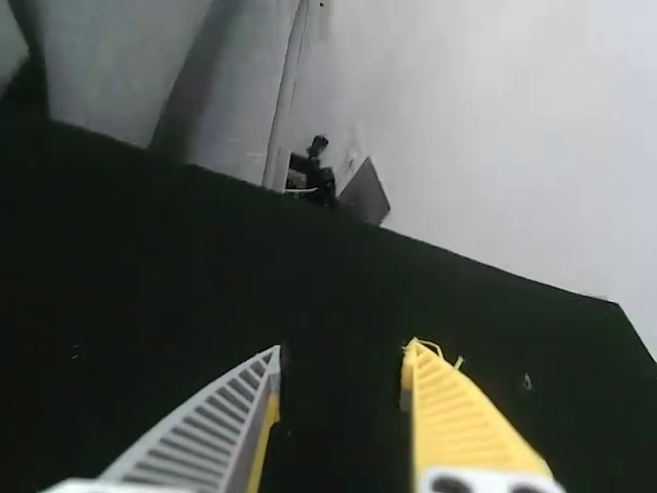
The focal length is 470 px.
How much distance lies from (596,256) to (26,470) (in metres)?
0.798

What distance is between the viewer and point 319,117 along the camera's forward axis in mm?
1736

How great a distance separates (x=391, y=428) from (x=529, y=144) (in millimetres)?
781

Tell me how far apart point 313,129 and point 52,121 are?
1.433 m

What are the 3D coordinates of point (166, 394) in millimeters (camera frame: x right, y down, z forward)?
(-85, 86, 265)

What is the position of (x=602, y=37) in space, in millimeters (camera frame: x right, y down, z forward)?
(532, -383, 872)

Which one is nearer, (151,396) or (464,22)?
(151,396)

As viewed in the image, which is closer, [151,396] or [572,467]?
[151,396]

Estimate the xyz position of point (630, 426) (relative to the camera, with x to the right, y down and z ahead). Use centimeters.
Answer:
(33.7, 19.7, 49.9)

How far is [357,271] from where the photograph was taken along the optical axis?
444 millimetres

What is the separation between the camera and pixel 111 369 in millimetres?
272

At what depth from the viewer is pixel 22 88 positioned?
526 millimetres

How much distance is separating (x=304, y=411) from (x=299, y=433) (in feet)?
0.054

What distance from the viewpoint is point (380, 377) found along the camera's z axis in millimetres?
370

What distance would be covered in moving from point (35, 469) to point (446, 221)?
0.974m

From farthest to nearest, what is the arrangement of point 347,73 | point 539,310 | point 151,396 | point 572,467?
point 347,73, point 539,310, point 572,467, point 151,396

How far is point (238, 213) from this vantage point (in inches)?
16.48

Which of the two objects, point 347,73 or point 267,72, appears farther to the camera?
point 347,73

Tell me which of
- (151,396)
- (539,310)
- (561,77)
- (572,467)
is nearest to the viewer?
(151,396)

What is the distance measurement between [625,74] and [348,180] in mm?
838

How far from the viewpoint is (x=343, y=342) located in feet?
1.231

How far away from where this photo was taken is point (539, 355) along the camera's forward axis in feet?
1.648

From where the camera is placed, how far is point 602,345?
58.8cm
